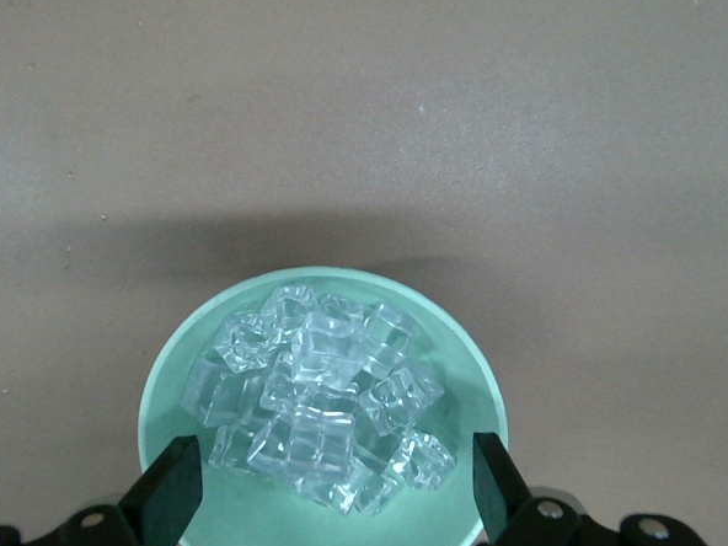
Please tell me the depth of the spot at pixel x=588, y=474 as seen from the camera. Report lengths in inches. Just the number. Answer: 9
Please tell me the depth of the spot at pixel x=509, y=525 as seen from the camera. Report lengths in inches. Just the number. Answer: 4
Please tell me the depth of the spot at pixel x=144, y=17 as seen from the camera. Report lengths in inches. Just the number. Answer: 8
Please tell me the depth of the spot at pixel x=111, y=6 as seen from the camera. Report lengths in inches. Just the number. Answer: 8
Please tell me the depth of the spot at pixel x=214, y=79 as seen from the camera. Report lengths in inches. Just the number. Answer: 8
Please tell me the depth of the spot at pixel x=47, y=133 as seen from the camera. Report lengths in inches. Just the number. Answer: 8
